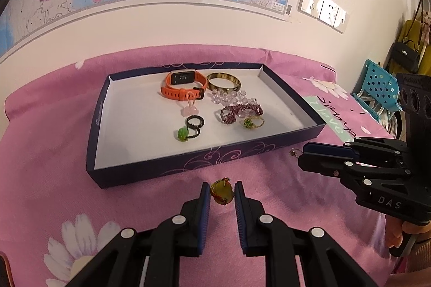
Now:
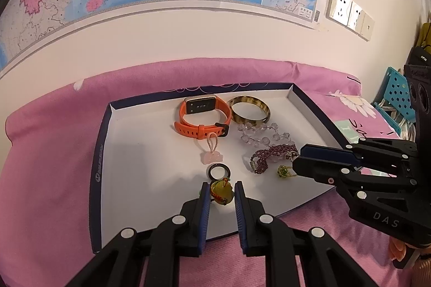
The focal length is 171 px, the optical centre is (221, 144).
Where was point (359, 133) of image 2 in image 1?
[326, 107]
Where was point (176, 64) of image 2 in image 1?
[164, 48]
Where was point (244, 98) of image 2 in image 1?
[219, 75]
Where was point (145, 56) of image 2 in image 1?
[138, 42]
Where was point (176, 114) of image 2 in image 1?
[162, 84]
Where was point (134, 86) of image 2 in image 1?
[128, 66]
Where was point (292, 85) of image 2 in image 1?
[262, 65]
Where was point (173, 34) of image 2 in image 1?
[162, 24]
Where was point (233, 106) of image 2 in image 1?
[209, 79]
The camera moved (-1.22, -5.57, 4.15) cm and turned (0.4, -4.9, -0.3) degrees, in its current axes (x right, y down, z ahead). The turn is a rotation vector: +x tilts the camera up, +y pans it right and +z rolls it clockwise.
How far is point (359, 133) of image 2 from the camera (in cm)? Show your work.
In image 1: (326, 107)
Lens distortion: too large to triangulate
Depth by eye ≈ 25.1 cm
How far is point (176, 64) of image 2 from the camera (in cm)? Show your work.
In image 1: (164, 48)
Lens distortion: too large to triangulate
Depth by eye ≈ 25.7 cm
